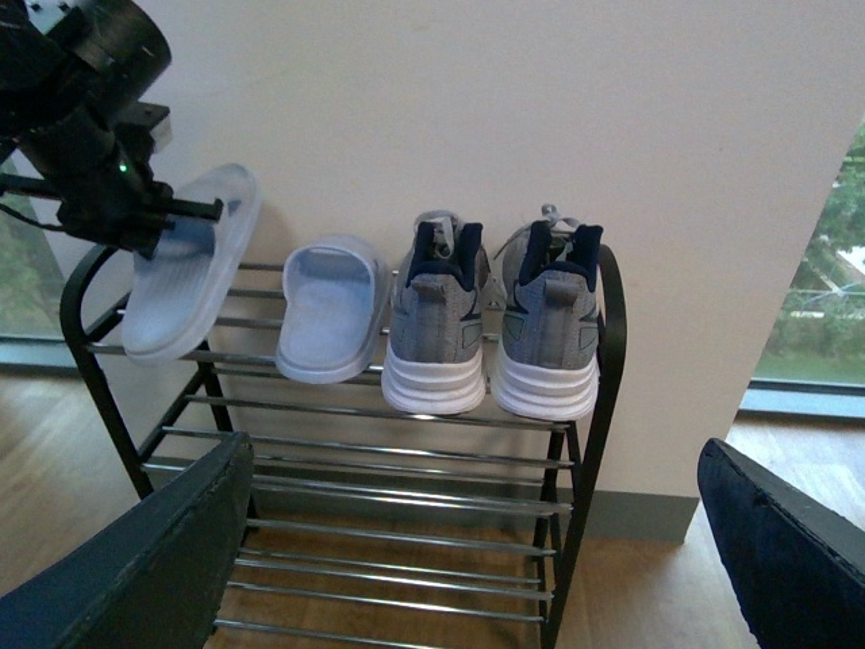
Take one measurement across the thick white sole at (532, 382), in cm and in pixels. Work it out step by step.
Physical size ≈ 8.1 cm
Endpoints: (490, 376), (596, 393)
Apparent size = √((596 - 490)² + (393 - 376)²) = 107 px
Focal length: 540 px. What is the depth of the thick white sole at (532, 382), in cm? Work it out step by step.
Distance = focal length × physical size / apparent size = 540 × 8.1 / 107 = 40.9 cm
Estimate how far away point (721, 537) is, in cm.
9.1
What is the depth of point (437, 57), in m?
0.471
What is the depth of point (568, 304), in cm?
36.5
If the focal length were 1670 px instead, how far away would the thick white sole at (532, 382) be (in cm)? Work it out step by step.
Distance = focal length × physical size / apparent size = 1670 × 8.1 / 107 = 126.4 cm
